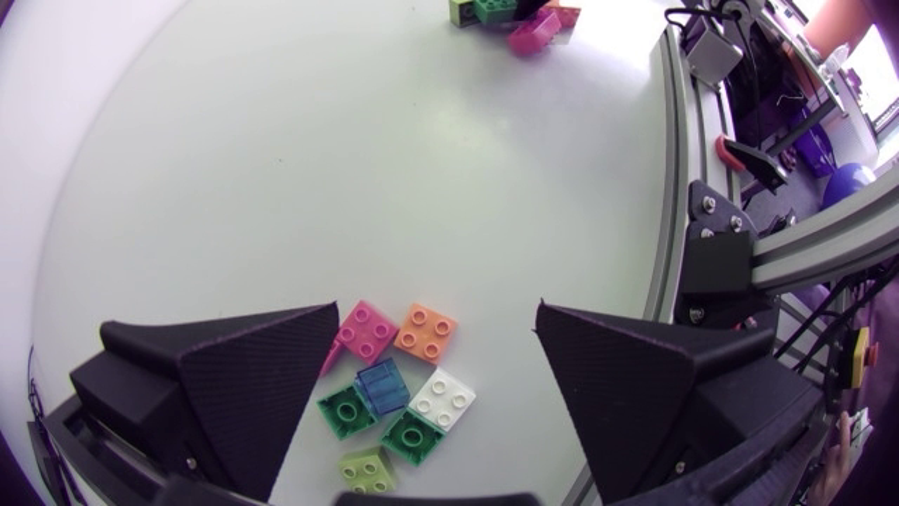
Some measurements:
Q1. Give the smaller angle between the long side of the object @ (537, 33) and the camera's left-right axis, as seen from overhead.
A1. About 52°

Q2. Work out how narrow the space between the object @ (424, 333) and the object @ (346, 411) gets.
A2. About 3.9 cm

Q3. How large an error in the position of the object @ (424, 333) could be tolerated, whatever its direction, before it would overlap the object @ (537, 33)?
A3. About 25.2 cm

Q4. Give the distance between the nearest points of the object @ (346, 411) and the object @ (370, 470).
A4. About 1.4 cm

